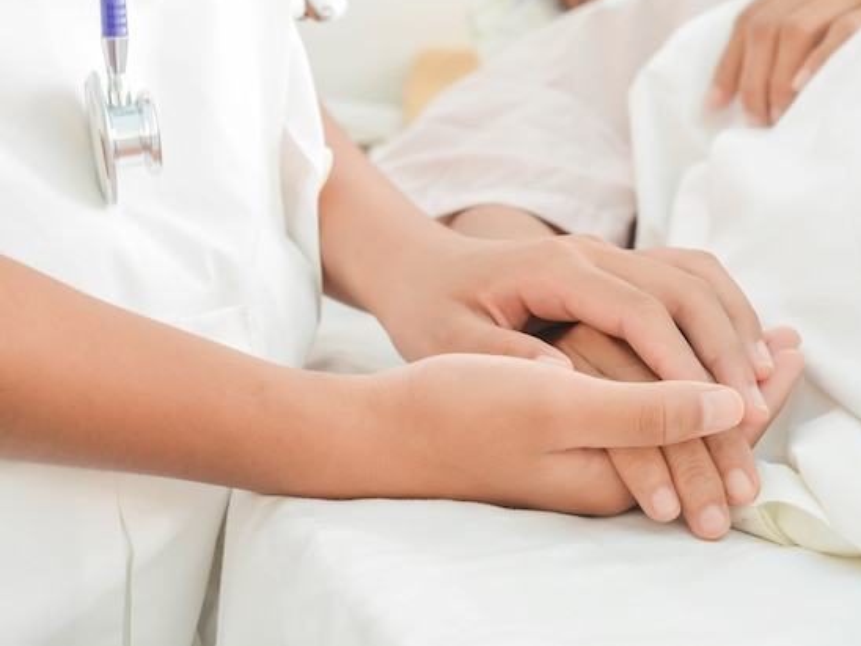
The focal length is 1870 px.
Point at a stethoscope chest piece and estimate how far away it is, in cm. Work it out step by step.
Location: (120, 134)
Endpoints: (98, 73), (115, 203)
Size in pixels = √((115 - 98)² + (203 - 73)²) = 131 px
Physical size ≈ 4.4 cm
Distance from the camera = focal length × physical size / size in pixels = 1870 × 4.4 / 131 = 62.8 cm
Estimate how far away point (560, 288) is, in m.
0.705
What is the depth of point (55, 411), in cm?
58.6
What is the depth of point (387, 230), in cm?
80.4
